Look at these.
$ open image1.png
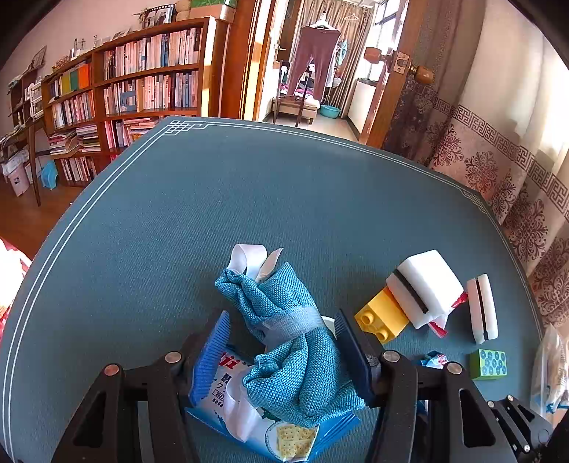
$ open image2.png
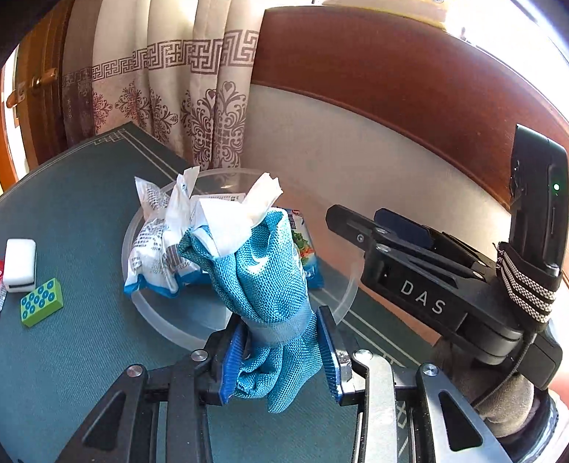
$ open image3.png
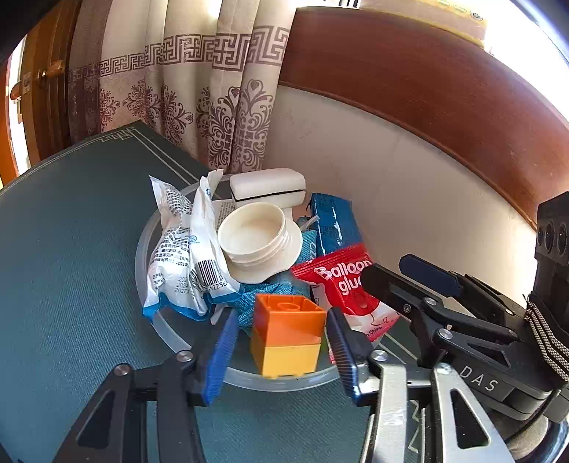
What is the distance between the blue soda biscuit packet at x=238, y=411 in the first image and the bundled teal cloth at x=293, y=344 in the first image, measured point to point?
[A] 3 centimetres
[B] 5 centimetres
B
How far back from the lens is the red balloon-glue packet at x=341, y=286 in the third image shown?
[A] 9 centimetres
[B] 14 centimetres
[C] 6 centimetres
B
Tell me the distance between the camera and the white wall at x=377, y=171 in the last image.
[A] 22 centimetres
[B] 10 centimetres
A
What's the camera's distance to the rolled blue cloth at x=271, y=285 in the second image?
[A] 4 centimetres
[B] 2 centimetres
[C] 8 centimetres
C
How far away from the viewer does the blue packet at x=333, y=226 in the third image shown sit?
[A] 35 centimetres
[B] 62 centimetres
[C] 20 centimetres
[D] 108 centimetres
C
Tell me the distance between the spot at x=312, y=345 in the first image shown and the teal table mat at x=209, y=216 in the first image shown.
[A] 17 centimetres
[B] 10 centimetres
A
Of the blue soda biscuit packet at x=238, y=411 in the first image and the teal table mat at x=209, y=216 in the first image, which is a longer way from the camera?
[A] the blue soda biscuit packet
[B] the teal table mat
B
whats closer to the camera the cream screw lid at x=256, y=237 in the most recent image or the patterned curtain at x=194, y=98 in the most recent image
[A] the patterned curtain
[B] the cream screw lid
B
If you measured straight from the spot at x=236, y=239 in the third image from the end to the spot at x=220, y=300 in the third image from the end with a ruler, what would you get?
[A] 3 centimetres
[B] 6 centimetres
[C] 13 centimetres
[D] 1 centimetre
B
